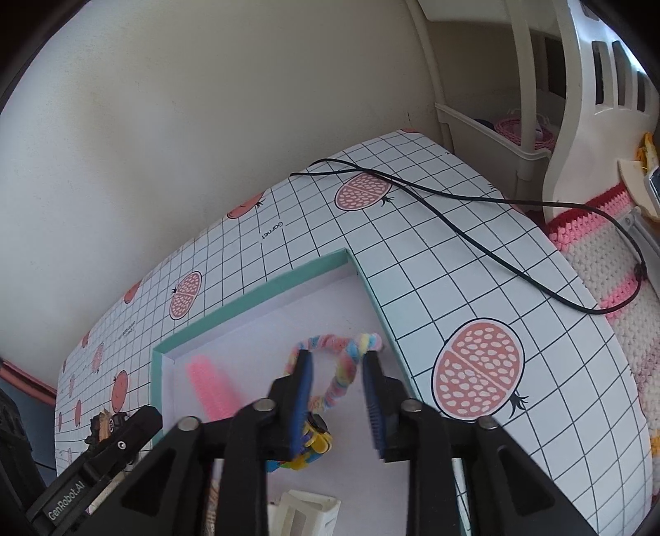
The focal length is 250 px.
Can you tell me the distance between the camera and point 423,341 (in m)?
0.16

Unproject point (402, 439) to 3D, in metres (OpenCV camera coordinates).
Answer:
(0.021, 0.047, 0.068)

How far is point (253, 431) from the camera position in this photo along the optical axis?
0.06 metres

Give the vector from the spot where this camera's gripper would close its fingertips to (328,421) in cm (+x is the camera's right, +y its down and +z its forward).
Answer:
(-0.5, 5.2, 2.6)

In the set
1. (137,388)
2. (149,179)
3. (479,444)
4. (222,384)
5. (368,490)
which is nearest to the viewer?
(479,444)

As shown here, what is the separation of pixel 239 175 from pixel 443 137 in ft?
1.20

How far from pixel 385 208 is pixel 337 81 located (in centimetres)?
24.2

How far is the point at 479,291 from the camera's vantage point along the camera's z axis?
6.49 inches

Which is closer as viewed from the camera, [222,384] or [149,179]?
[222,384]

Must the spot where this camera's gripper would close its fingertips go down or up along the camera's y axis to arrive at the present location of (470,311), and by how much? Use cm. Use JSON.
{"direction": "up", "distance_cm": 2.2}

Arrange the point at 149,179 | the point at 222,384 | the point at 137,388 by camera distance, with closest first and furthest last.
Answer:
the point at 222,384, the point at 137,388, the point at 149,179

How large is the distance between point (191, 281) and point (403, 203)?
280 millimetres

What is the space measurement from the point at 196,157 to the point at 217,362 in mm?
318

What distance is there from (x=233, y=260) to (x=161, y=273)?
0.18 metres

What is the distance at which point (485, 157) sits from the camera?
0.932ft

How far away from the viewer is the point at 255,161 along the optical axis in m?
0.36

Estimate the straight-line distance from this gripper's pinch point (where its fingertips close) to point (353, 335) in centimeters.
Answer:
5.3

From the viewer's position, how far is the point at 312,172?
32.1cm

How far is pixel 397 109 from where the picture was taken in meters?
0.33

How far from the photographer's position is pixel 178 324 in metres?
0.27

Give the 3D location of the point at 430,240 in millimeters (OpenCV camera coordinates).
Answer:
(81, -43, 203)

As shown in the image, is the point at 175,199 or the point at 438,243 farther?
the point at 175,199

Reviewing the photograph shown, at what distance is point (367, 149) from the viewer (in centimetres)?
30.9

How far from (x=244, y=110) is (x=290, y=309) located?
0.31m

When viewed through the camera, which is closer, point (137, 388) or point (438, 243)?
point (438, 243)

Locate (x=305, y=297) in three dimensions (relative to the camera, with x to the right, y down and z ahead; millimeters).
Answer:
(-24, 6, 211)

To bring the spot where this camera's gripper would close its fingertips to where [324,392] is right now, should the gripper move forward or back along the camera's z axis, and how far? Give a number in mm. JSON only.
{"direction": "forward", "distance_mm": 37}
